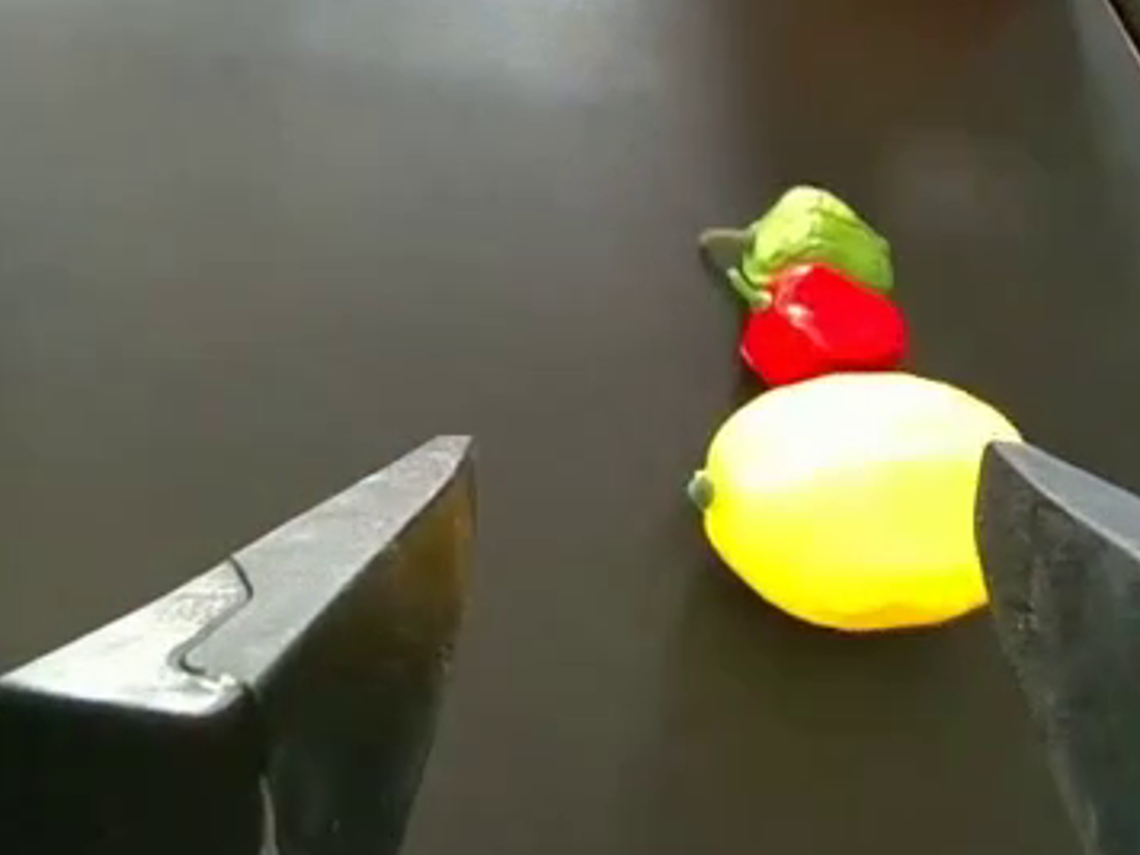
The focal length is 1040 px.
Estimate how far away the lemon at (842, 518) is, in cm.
20.4
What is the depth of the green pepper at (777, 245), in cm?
26.3
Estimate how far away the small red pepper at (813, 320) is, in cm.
25.7
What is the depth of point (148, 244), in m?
0.219
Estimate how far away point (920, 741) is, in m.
0.210
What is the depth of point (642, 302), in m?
0.251
